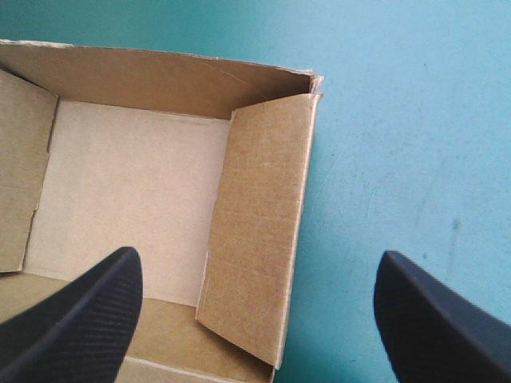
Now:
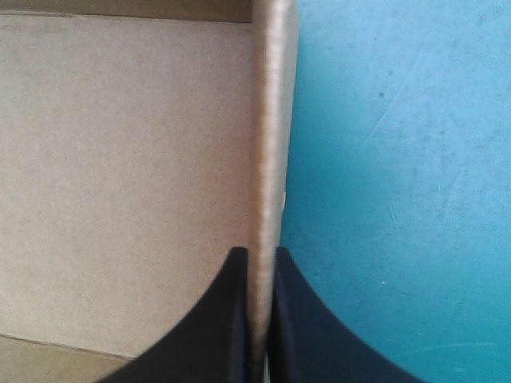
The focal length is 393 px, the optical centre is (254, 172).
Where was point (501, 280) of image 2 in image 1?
[401, 252]
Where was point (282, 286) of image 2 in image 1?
on the gripper
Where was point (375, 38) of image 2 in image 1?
[328, 130]
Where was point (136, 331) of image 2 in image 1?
[193, 290]
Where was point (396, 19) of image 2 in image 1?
[337, 122]
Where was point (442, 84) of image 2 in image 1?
[360, 150]
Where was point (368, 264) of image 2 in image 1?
[330, 244]
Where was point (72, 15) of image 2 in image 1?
[188, 114]
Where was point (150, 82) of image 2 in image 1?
[221, 145]
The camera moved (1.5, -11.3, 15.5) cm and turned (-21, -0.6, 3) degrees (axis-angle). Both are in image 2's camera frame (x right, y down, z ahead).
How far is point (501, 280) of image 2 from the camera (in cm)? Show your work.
Same point in image 1: (401, 252)
Lens distortion: small
Corrected for the turn = (401, 252) rotated by (21, 0.6, -3) degrees = (405, 98)
Disparity in y = 98 - 280 = -182 px
Pixels from centre = 98 - 172 = -74 px
Depth = (focal length * move down - pixels from centre * move ahead) / disparity = (393 * (-11.3) - (-74) * 15.5) / (-182) = (-4440.9 - (-1147)) / (-182) = -3293.9 / (-182) = 18.1 cm
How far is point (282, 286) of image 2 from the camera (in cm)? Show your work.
Same point in image 1: it moves with the camera, so can't triangulate
Estimated depth: about 9.4 cm
